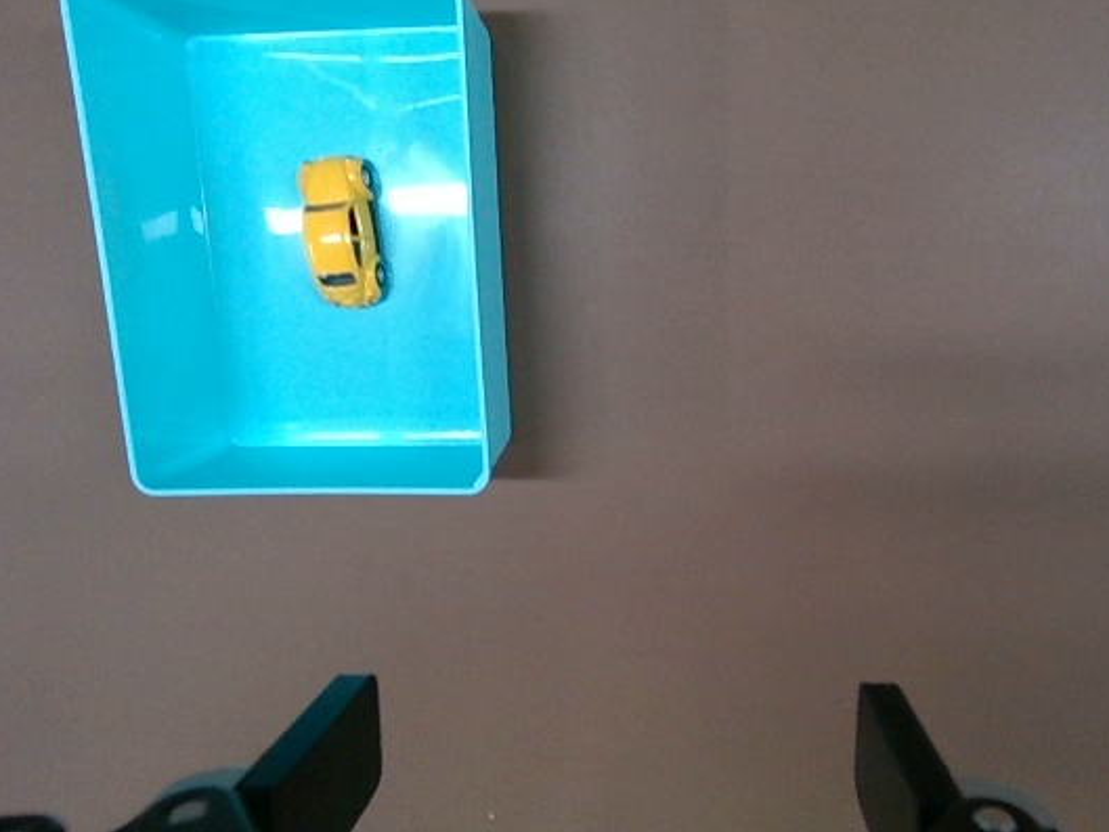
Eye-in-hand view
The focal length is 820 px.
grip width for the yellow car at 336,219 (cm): 4.6
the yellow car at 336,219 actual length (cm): 10.4
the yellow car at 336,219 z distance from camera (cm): 55.7
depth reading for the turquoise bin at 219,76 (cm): 57.4
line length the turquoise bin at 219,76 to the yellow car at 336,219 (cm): 14.2
